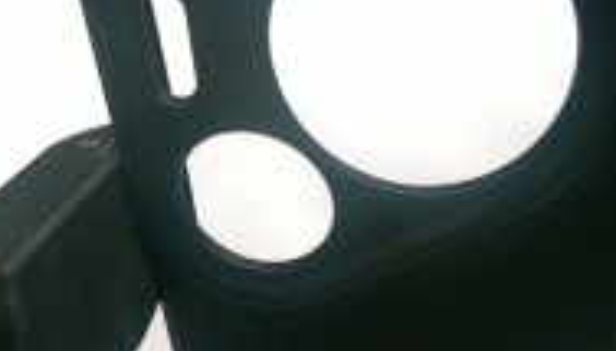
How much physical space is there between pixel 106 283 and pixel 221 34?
31 mm

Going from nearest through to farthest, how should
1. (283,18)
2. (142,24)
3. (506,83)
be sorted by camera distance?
(142,24) → (506,83) → (283,18)

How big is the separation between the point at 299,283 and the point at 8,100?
0.981ft

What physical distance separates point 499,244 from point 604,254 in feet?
0.038

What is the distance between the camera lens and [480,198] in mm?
76

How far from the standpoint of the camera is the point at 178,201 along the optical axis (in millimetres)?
83

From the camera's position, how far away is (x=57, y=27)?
371 millimetres

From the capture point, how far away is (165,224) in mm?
84

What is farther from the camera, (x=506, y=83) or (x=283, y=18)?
(x=283, y=18)

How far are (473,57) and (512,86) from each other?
2.4 centimetres

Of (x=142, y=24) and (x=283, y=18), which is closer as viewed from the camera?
(x=142, y=24)

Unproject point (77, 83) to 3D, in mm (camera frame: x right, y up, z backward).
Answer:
(-104, 42, -340)

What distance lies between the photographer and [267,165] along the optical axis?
0.280 meters

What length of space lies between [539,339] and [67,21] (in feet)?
1.114

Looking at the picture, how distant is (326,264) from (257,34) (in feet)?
0.091

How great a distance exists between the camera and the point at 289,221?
0.262 meters

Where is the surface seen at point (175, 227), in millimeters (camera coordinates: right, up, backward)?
(-15, -6, -85)

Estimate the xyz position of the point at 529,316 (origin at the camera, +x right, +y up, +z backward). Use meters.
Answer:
(0.026, -0.016, -0.080)

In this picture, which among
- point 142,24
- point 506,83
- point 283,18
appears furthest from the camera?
point 283,18

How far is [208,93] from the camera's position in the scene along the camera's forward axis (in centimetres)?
7.5

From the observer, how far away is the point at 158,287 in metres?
0.091

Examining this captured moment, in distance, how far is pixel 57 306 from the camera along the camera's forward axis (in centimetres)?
7.3
